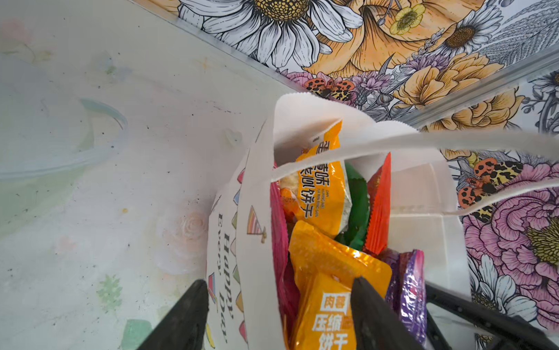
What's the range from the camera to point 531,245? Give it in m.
About 0.521m
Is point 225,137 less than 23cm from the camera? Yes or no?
No
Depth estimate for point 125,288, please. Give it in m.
About 0.273m
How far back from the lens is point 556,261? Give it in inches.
About 19.3in
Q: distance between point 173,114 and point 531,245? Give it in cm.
About 77.9cm
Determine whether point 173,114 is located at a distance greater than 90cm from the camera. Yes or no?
No
